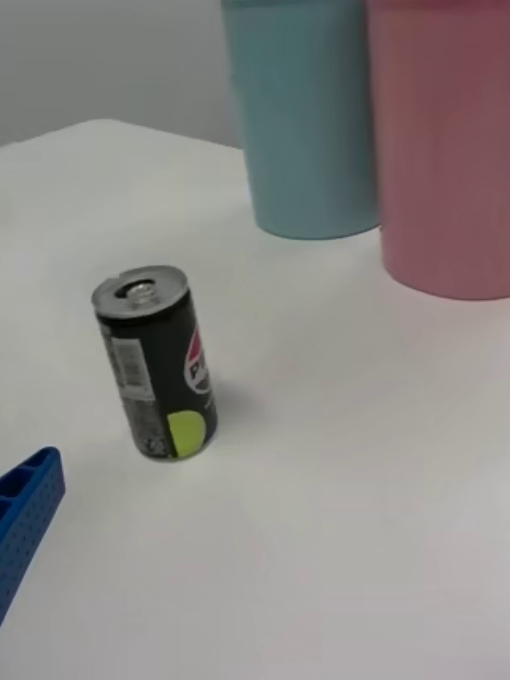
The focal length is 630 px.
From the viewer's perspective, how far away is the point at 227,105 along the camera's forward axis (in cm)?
188.6

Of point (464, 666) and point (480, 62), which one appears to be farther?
point (480, 62)

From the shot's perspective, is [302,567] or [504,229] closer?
[302,567]

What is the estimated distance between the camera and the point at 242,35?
50.7cm

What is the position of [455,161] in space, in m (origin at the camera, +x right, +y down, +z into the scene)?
(0.137, -0.123, 0.413)

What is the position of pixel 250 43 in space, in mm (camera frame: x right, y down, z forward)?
(-4, -249, 505)

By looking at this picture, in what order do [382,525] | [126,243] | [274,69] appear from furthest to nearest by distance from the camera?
[126,243] > [274,69] > [382,525]

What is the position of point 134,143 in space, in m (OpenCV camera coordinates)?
(-0.185, -0.301, 0.943)

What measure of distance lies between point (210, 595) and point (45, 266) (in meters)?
0.42

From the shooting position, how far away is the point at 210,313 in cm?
50.9

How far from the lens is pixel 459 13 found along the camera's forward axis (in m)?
0.35

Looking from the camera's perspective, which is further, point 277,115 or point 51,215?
point 51,215

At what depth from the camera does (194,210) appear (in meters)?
0.69

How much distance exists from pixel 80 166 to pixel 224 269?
429mm

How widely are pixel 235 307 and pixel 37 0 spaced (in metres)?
1.29

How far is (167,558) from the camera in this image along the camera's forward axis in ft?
1.05

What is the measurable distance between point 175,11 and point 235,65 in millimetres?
1317

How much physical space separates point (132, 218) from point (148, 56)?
1.16m

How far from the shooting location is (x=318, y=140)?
0.54 meters

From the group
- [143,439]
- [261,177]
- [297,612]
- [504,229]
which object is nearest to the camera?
[297,612]

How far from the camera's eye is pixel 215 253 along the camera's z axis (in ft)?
1.96

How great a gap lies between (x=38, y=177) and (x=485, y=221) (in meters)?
0.65

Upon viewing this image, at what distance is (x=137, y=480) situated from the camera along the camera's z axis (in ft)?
1.21
